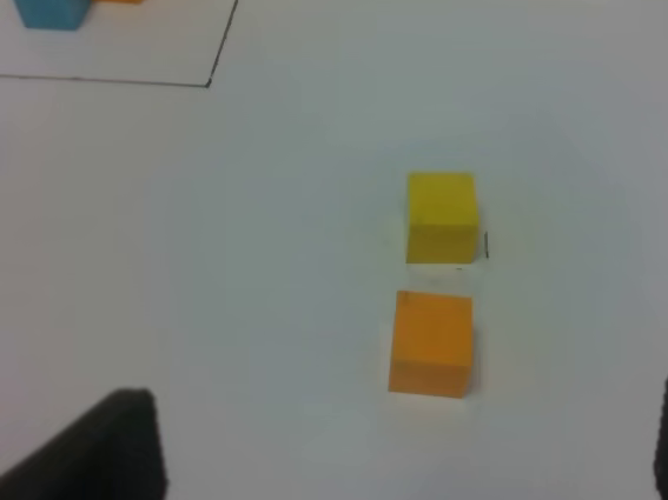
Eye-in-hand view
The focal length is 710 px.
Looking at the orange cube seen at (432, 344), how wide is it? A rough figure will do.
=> It's about 0.04m across.
